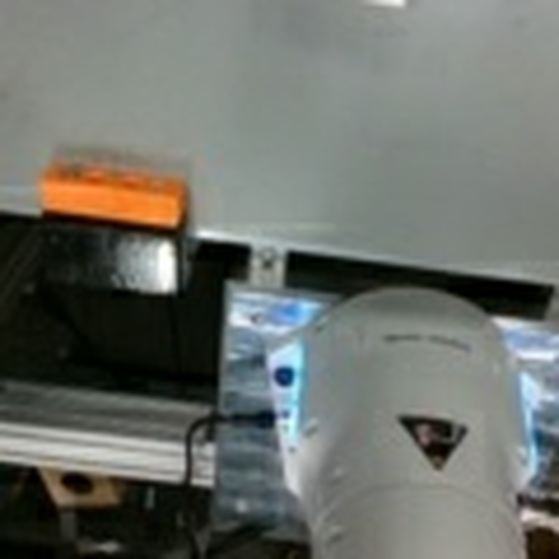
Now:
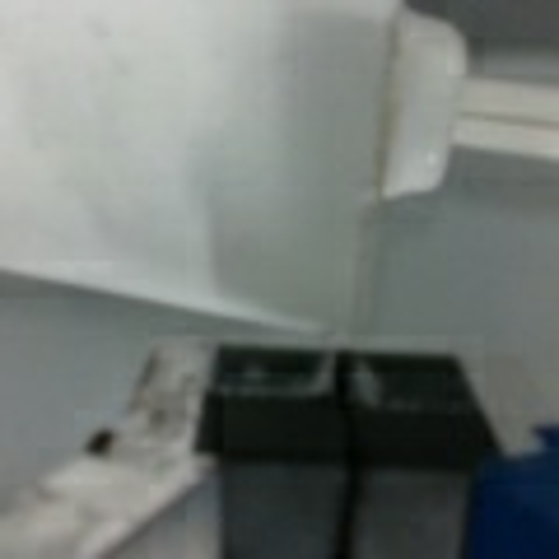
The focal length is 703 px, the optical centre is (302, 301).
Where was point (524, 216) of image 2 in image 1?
out of view
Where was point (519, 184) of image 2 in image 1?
out of view
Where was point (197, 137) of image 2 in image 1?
out of view
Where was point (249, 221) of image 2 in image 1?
out of view
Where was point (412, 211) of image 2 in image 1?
out of view
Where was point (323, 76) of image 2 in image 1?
out of view
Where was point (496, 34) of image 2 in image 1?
out of view
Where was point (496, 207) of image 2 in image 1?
out of view
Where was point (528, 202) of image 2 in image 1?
out of view
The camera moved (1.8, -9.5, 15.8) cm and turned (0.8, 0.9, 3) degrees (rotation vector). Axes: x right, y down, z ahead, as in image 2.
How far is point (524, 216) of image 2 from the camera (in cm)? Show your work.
In image 1: out of view, so can't triangulate
Estimated depth ≈ 9.3 cm
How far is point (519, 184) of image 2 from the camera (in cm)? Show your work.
In image 1: out of view, so can't triangulate
Estimated depth ≈ 9.0 cm
